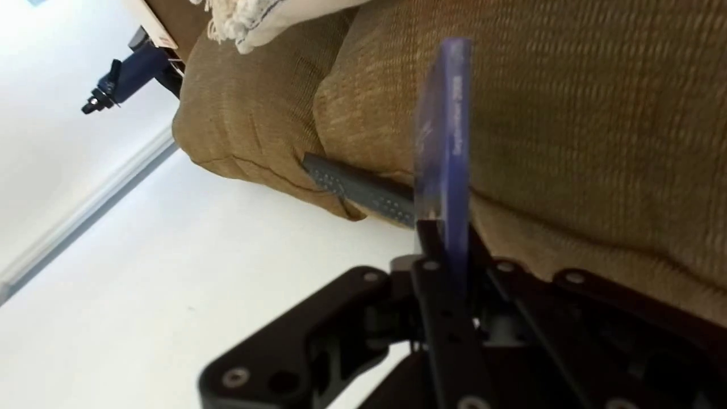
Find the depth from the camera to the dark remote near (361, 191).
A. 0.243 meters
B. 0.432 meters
B
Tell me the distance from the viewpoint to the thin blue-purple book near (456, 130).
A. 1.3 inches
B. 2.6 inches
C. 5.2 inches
C
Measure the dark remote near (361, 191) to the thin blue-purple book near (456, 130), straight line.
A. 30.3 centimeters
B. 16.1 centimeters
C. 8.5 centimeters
A
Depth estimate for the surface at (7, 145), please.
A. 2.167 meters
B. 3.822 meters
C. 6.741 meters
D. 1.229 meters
A
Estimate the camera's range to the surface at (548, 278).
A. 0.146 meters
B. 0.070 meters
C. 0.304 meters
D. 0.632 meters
C
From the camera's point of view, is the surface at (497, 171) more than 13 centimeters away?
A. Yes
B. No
A
